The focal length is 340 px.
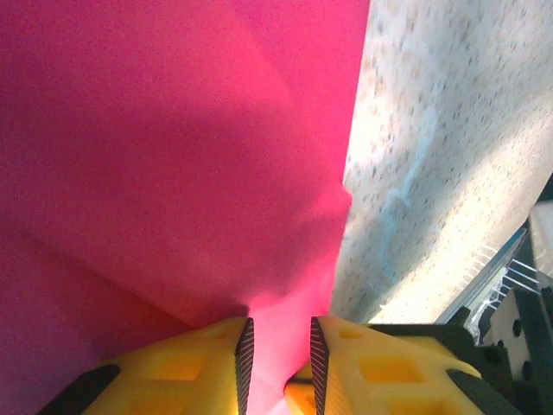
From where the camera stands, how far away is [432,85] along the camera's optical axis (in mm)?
105

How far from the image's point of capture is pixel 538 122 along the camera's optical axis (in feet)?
0.767

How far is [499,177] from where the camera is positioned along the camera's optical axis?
23.1 cm

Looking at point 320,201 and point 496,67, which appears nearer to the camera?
point 320,201

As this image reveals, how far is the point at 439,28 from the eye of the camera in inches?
3.66

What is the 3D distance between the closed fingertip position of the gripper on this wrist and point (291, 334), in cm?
2.4

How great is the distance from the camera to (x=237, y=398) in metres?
0.074

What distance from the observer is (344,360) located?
0.064 meters

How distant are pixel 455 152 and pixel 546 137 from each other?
202 millimetres

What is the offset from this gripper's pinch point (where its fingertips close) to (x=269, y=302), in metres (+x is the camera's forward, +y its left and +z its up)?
(0.003, 0.003, 0.007)

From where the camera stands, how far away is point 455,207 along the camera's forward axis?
18.7 centimetres

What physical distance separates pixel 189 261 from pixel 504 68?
152mm

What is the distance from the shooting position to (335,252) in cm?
11.1

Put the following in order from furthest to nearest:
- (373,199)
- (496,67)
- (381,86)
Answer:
(496,67), (373,199), (381,86)

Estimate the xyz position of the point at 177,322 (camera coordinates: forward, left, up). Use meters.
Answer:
(0.075, 0.022, -0.026)

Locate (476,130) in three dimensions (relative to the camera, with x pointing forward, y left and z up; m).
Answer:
(0.153, -0.092, 0.035)

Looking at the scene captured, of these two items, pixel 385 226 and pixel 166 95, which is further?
pixel 385 226

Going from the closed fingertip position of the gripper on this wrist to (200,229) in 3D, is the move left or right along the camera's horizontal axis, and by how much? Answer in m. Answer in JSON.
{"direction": "left", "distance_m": 0.016}

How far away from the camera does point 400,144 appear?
0.109 m

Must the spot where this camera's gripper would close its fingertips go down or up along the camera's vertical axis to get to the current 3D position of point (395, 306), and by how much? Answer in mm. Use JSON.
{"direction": "down", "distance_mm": 24}

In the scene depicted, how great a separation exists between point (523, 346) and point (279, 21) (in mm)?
128

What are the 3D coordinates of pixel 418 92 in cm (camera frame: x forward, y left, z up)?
(10.1, -4.3, 3.5)

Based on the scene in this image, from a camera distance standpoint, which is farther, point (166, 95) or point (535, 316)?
point (535, 316)

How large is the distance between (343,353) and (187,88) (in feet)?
0.186

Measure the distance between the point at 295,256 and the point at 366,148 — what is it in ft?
0.120

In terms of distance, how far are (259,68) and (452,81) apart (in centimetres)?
8.5

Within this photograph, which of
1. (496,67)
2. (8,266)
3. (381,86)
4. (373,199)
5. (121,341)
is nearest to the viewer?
(8,266)
